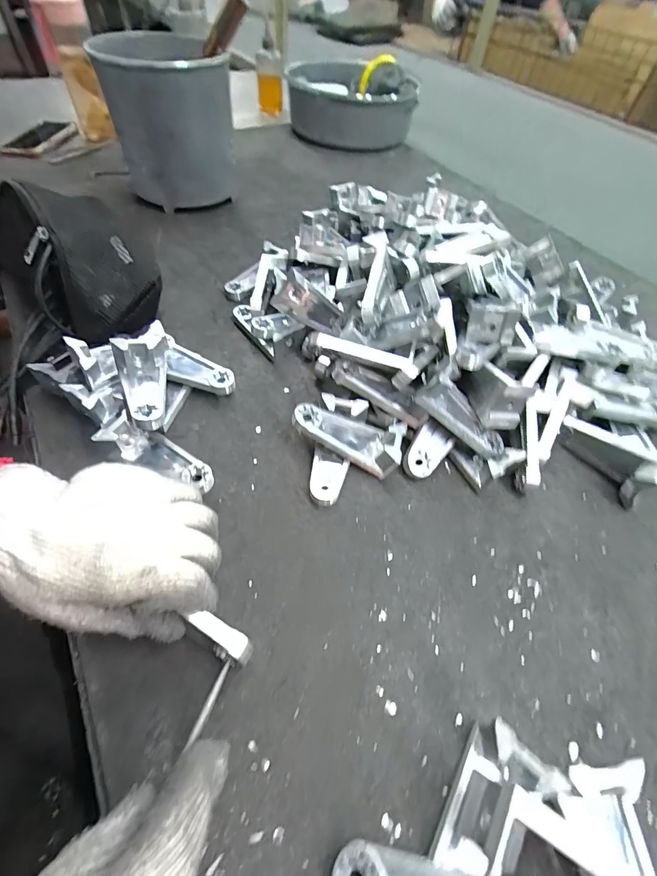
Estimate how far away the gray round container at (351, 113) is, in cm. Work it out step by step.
Edge pixels: (289, 105), (417, 105)
Actual span ~ 28.1 cm
Apparent span = 417 - 289 = 128 px
Focal length ~ 390 px
Distance = focal length * actual span / apparent span = 390 * 28.1 / 128 = 85.6 cm
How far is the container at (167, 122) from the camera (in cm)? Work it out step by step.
Edge pixels: (167, 32), (167, 212)
Actual span ~ 26.3 cm
Apparent span = 212 - 32 = 180 px
Distance = focal length * actual span / apparent span = 390 * 26.3 / 180 = 57.0 cm
